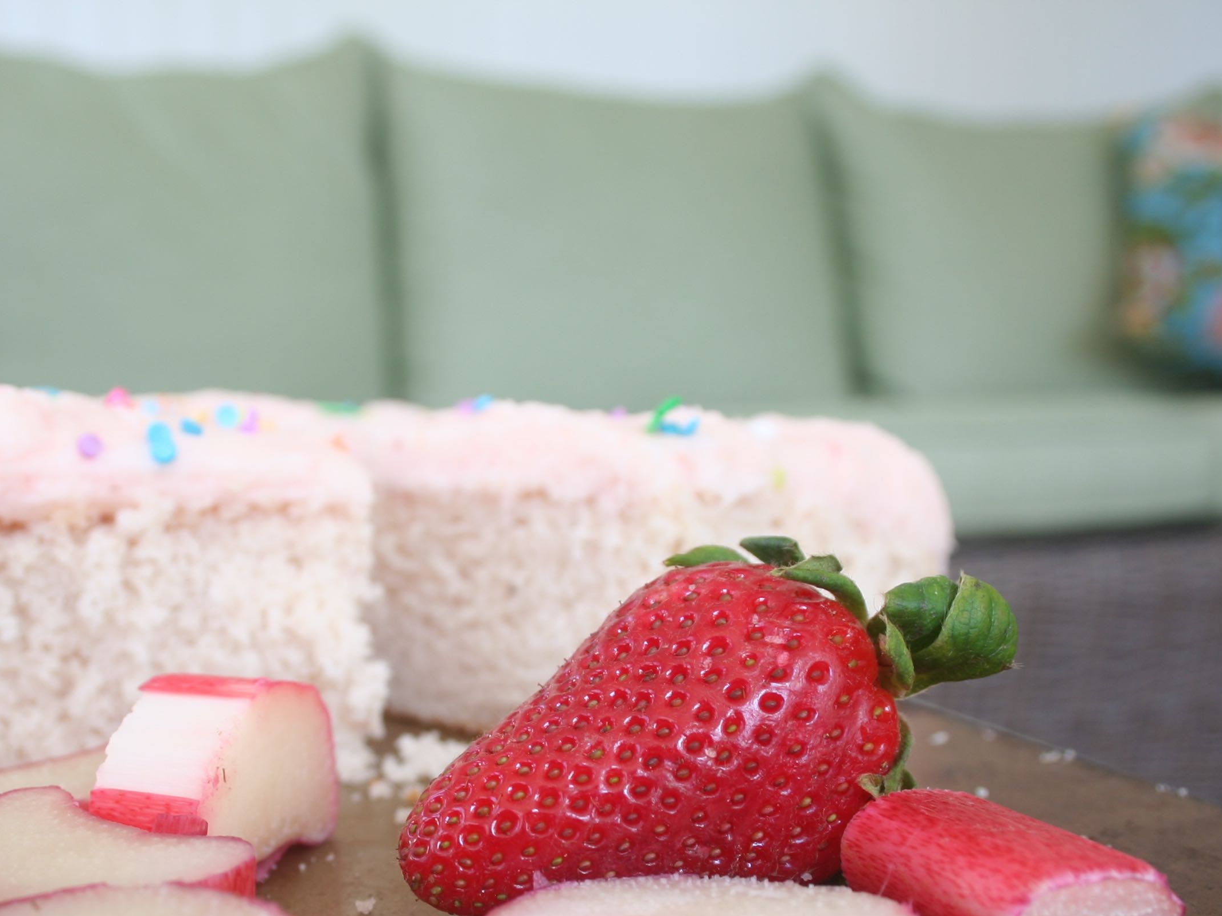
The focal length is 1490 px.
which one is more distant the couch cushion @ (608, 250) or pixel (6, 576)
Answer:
couch cushion @ (608, 250)
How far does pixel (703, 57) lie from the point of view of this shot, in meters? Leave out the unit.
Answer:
2.33
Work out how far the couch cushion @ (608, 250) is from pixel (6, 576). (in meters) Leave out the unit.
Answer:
1.15
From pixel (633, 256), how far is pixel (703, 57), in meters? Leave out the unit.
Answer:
0.77
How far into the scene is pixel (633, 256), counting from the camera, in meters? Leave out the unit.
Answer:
1.74
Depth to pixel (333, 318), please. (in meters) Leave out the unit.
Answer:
1.62
